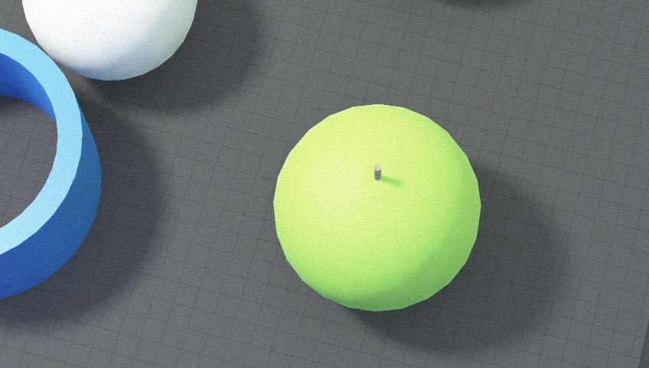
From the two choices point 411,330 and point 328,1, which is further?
point 328,1

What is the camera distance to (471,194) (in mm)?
619

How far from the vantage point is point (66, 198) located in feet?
2.057

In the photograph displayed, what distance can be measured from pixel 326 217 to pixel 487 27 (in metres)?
0.133

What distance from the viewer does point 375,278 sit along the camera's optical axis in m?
0.607

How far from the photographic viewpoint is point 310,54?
693 mm

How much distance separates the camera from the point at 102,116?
687 mm

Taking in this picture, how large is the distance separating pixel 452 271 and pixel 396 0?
0.432 feet

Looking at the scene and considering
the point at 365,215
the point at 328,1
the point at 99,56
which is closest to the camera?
the point at 365,215

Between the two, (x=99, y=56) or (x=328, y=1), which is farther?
(x=328, y=1)

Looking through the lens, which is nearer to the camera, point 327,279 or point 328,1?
point 327,279

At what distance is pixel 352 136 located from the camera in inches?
24.08

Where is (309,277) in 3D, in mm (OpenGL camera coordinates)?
(-5, -33, -621)

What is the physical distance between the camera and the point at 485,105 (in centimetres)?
68.4

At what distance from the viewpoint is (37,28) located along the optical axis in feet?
2.139

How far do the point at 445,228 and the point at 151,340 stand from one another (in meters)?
0.125

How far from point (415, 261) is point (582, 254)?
0.088 m

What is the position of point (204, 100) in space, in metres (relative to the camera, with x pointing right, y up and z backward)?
(-0.047, 0.033, -0.688)

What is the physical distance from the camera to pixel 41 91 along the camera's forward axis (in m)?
0.656

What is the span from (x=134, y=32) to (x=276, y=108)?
0.238 ft

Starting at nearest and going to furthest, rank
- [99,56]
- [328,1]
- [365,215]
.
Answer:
[365,215] < [99,56] < [328,1]

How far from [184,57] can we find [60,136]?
80 millimetres

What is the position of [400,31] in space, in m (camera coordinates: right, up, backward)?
(0.030, 0.060, -0.695)
